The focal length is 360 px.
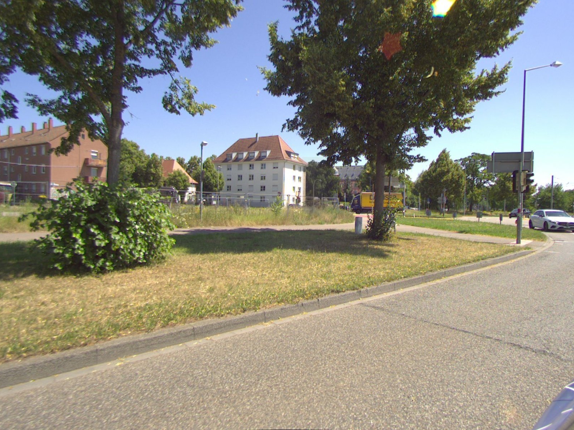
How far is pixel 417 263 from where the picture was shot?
27.5 feet

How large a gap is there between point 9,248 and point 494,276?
957 cm

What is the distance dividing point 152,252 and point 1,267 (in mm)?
3842

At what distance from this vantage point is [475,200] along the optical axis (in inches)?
2801

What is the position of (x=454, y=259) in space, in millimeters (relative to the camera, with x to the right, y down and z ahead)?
(4184, 1083, 8866)

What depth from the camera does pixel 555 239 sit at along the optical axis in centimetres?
1728

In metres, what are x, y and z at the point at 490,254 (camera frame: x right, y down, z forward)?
(5.72, 1.07, 9.97)

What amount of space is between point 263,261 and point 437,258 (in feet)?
14.7

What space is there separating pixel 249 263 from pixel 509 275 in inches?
231

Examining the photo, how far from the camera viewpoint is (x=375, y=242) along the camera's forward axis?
13164 millimetres

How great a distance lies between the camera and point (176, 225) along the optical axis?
59.7 feet

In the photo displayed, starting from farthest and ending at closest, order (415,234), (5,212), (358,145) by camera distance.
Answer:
(415,234) > (358,145) > (5,212)

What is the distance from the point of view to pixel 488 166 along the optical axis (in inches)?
857

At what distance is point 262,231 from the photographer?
16.5m

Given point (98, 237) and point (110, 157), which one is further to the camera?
point (110, 157)

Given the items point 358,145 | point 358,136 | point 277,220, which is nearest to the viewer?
point 358,136

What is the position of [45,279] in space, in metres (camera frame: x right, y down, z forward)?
(-4.33, 1.12, 6.45)

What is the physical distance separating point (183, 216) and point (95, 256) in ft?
40.4

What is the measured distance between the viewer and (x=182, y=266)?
7.79 m

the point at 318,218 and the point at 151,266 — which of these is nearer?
the point at 151,266

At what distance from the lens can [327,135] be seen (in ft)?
38.4

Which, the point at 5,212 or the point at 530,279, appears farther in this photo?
the point at 530,279

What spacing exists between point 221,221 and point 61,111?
1298 centimetres
